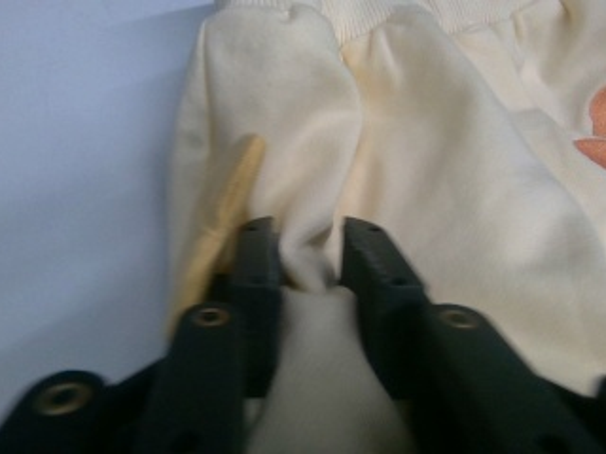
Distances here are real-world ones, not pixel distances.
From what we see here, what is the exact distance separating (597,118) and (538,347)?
0.13 metres

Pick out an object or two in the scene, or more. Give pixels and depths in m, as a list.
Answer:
- yellow garment (440,178): 0.135 m

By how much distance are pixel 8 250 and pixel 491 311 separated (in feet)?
0.44

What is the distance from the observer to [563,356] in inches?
4.45

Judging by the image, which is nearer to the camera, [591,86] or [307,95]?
[307,95]

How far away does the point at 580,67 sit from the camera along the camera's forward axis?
0.20 metres

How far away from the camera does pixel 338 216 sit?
0.390 ft

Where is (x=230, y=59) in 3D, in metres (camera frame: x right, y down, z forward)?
(-0.022, -0.050, 0.120)

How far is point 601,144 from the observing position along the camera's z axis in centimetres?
18.4

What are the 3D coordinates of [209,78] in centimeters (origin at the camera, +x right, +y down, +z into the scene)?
(-2.8, -4.4, 11.9)

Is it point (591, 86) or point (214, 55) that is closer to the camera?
point (214, 55)

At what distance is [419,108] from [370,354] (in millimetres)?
102

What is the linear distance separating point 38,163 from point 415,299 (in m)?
0.12

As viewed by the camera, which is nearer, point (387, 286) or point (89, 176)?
point (387, 286)

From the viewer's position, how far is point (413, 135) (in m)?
0.15

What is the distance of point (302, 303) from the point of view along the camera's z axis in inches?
3.59

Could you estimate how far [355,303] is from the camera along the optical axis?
0.09 meters

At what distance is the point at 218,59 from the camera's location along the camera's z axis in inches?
4.69
